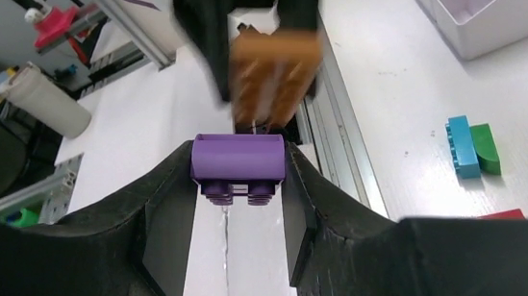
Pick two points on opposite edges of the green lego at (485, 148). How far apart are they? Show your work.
Real size ≈ 5.2 cm
Edges: (479, 125), (492, 173)
Apparent size = √((492 − 479)² + (173 − 125)²) = 50 px
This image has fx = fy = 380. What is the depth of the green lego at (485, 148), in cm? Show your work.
Distance = focal length × real size ÷ apparent size = 380 × 5.2 ÷ 50 = 39.5 cm
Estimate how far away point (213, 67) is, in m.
0.164
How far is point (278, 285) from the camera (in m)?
0.442
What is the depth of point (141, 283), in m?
0.077
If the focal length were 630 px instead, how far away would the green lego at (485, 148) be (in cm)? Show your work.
Distance = focal length × real size ÷ apparent size = 630 × 5.2 ÷ 50 = 65.5 cm
